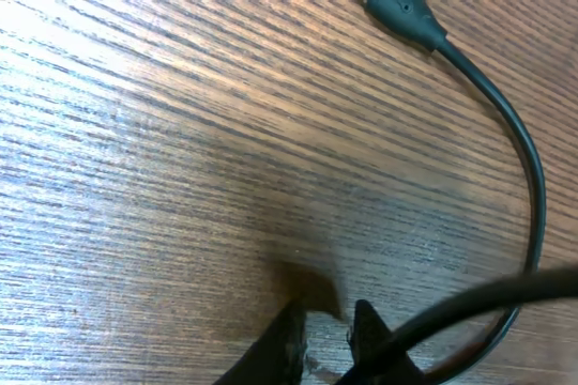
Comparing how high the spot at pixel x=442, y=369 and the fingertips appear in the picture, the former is lower.
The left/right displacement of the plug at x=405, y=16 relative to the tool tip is 20 millimetres to the right.
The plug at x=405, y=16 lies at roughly 88 millimetres from the camera.
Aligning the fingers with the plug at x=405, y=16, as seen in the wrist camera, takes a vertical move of 74 millimetres up.
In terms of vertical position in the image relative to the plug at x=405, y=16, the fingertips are further down.
